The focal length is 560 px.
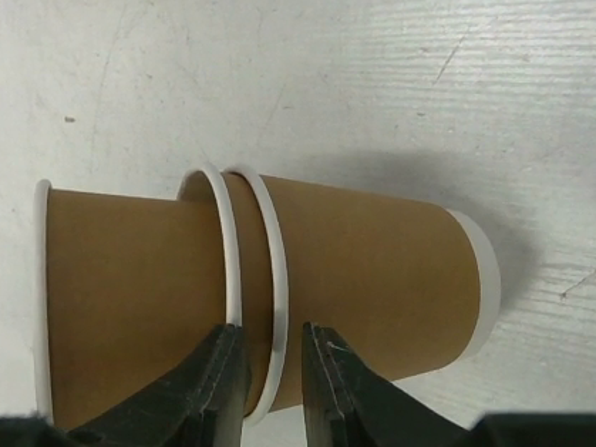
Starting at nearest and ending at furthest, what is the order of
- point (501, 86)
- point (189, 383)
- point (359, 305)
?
point (189, 383)
point (359, 305)
point (501, 86)

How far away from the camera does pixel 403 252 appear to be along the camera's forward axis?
18.8 cm

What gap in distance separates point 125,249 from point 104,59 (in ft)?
0.78

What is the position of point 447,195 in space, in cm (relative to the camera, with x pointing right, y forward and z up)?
(6.2, 23.7, 1.1)

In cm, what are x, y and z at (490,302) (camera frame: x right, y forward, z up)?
(7.2, 21.2, -3.0)

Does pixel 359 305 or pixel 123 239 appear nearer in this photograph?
pixel 123 239

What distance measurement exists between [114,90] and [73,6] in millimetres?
62

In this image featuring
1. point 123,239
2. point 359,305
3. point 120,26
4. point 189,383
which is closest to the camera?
point 189,383

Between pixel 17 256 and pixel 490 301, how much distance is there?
1.322 feet

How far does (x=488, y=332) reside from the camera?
0.22 m

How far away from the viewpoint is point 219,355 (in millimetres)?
114

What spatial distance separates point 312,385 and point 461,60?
152 millimetres

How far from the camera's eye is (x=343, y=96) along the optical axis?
255 millimetres

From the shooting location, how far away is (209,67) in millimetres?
297

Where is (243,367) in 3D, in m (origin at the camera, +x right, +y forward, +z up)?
(-0.013, 0.137, -0.036)

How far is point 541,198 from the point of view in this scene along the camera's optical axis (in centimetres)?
21.6

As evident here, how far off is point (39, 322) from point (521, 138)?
0.18 metres

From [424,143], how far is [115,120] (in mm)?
205

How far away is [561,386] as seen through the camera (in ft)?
0.74

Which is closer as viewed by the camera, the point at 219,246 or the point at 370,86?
the point at 219,246

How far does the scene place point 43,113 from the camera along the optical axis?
1.304ft

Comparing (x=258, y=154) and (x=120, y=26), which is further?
(x=120, y=26)

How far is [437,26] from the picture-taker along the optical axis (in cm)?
22.5
